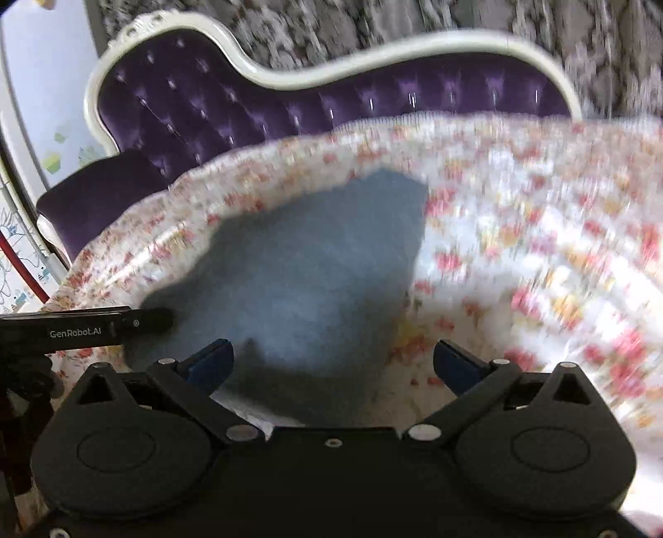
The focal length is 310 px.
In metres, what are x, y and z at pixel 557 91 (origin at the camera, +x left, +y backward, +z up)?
(-0.474, -0.448, 0.389)

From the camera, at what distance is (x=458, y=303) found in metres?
0.192

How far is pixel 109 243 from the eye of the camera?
1.640 feet

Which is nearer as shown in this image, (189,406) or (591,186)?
(189,406)

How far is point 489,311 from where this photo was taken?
17.8 cm

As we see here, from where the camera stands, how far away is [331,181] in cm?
40.5

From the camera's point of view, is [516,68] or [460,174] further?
[516,68]

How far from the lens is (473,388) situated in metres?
0.072

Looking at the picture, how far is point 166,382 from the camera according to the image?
0.073 m

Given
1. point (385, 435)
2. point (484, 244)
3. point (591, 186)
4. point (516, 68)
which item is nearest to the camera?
point (385, 435)

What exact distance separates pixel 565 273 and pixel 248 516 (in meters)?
0.233

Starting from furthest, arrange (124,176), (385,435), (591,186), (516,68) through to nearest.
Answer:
(124,176) → (516,68) → (591,186) → (385,435)

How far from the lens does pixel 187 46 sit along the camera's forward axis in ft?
1.930

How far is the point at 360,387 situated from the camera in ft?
0.509

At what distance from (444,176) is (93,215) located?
733mm

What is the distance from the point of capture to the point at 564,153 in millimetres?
331

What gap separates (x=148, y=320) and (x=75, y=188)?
0.634 metres

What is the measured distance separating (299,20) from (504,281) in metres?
0.764

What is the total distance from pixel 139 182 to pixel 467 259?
78.8cm

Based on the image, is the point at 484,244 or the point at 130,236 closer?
the point at 484,244

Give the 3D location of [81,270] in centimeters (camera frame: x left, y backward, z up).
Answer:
(50.6, -46.4, 0.3)

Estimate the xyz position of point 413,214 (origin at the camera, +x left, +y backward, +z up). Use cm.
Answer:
(-6.6, -25.5, 4.9)
